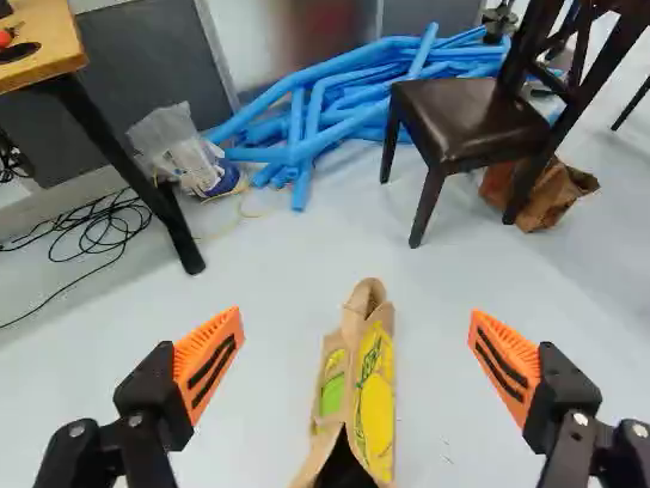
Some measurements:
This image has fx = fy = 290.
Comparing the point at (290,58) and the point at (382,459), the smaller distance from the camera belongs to the point at (382,459).
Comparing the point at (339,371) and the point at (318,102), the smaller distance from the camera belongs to the point at (339,371).
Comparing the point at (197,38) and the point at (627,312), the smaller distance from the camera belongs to the point at (627,312).
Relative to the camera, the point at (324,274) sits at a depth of one thousand sixty-two millimetres.
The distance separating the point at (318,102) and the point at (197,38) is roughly five hundred twelve millimetres.
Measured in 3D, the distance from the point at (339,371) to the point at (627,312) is one thousand fifty-five millimetres.
